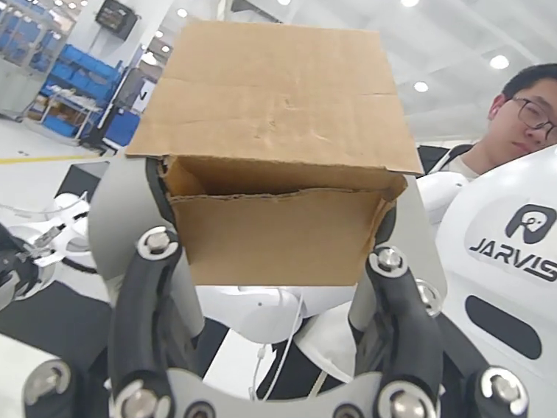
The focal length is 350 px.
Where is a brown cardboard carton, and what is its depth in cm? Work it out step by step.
Location: (281, 133)
Edge pixels: (126, 152), (417, 155)
Size in the image = sqrt((417 - 126)^2 + (155 - 152)^2) = 291 px
Real size ≈ 8.4 cm
Distance from the camera = focal length * real size / size in the image = 350 * 8.4 / 291 = 10.1 cm
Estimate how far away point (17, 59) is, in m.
5.32
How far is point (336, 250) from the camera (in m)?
0.13
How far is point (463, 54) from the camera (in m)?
5.54
